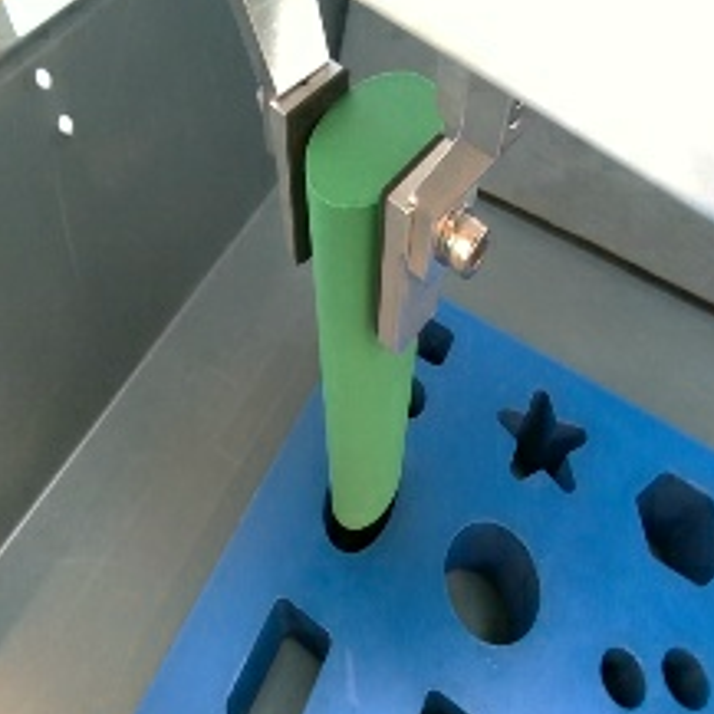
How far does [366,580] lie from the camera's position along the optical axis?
0.757ft

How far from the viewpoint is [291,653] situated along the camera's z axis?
0.847 ft

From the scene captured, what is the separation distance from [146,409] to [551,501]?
0.797ft

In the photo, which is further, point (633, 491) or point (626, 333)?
point (626, 333)

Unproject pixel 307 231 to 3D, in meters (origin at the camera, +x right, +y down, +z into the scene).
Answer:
(-0.014, -0.027, 0.147)

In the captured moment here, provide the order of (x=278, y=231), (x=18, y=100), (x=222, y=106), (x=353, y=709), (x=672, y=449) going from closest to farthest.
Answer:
1. (x=353, y=709)
2. (x=18, y=100)
3. (x=672, y=449)
4. (x=222, y=106)
5. (x=278, y=231)

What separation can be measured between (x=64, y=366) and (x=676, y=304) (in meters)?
0.418

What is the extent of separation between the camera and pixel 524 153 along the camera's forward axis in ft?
1.352

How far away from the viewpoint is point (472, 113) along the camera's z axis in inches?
4.10

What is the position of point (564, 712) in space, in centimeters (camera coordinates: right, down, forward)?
(8.5, 11.0, 21.0)

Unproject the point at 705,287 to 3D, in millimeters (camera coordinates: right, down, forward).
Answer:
(250, -37, 381)

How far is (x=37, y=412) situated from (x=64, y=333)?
1.46 inches

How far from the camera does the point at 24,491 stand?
0.931 feet

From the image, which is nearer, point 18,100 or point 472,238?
point 472,238

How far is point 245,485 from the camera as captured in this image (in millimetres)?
303

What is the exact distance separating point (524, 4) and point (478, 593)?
250mm

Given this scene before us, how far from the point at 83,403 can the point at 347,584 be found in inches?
7.52

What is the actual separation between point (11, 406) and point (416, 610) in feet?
0.750

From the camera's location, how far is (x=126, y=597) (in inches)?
10.56

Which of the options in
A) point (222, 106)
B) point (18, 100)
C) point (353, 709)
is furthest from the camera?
point (222, 106)

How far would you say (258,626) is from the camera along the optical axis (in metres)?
0.218

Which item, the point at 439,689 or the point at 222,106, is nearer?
the point at 439,689

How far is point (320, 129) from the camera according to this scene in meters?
0.127
